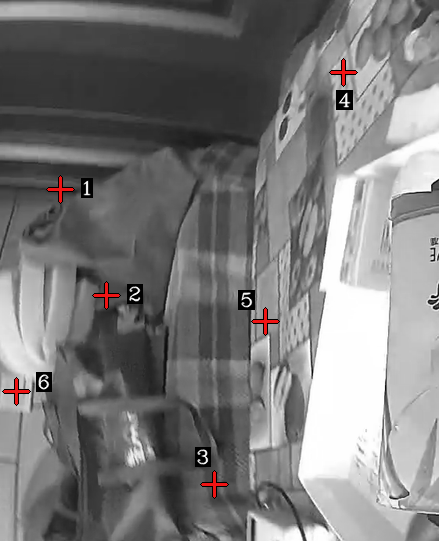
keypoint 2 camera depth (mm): 991
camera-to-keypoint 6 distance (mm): 1075
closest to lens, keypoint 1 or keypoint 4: keypoint 4
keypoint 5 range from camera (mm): 680
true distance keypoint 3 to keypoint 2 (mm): 448
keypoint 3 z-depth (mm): 745
